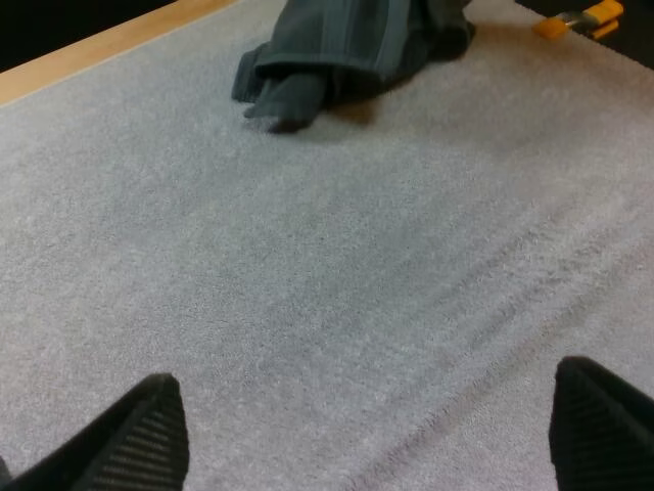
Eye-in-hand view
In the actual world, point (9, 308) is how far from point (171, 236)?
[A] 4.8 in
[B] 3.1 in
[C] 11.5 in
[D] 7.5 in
A
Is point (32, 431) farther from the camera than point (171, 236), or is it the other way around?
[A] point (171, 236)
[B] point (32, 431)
A
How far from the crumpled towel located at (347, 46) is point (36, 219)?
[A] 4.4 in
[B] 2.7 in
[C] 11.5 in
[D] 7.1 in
C
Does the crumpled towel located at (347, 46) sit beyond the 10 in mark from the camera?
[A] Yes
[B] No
A
